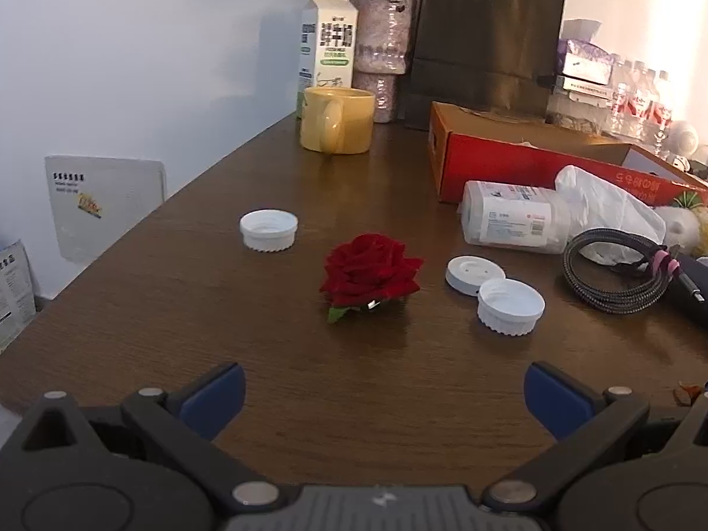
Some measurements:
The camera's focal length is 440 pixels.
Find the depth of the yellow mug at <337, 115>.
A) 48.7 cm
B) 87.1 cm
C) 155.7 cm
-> A
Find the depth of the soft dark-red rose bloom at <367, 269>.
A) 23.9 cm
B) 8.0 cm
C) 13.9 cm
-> A
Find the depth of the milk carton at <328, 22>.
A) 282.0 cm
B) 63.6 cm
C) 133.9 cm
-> B
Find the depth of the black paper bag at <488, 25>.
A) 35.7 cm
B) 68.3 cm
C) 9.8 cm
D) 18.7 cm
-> B
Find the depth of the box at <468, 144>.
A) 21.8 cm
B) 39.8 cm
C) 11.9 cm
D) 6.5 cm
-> B
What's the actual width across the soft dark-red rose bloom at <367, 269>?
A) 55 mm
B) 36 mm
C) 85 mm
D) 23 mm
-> A
